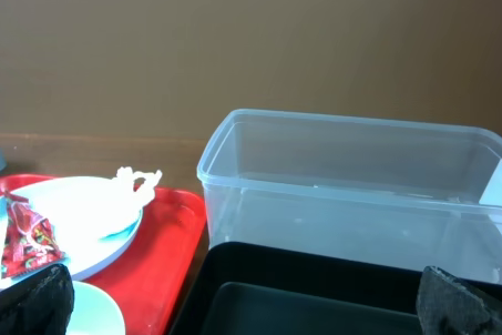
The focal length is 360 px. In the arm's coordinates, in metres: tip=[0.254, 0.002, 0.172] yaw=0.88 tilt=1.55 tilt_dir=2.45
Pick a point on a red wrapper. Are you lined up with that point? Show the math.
Red wrapper: at (32, 251)
Going straight down, the gripper lands: below the picture
Offset right in the picture ≈ -0.205 m
Offset up in the picture ≈ 0.201 m
Picture right, in the arm's axes = (cos(yaw), sin(yaw)) = (cos(0.88), sin(0.88)) = (0.637, 0.771)
Picture up, in the arm's axes = (-sin(yaw), cos(yaw)) = (-0.771, 0.637)
Move = offset right × picture right + offset up × picture up = -0.205 × (0.637, 0.771) + 0.201 × (-0.771, 0.637) = (-0.286, -0.030) m
Goal = tip + move = (0.254, 0.002) + (-0.286, -0.030) = (-0.032, -0.028) m
Length of the move = √((-0.286)² + (-0.030)²) = 0.288 m
Lined up (within 0.02 m)? 0.288 ≥ 0.02, so no
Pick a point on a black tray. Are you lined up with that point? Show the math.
Black tray: at (276, 300)
Going straight down, the gripper lands: below the picture
Offset right in the picture ≈ 0.031 m
Offset up in the picture ≈ 0.160 m
Picture right, in the arm's axes = (cos(yaw), sin(yaw)) = (cos(0.88), sin(0.88)) = (0.637, 0.771)
Picture up, in the arm's axes = (-sin(yaw), cos(yaw)) = (-0.771, 0.637)
Move = offset right × picture right + offset up × picture up = 0.031 × (0.637, 0.771) + 0.160 × (-0.771, 0.637) = (-0.104, 0.126) m
Goal = tip + move = (0.254, 0.002) + (-0.104, 0.126) = (0.150, 0.128) m
Length of the move = √((-0.104)² + 0.126²) = 0.163 m
Lined up (within 0.02 m)? 0.163 ≥ 0.02, so no
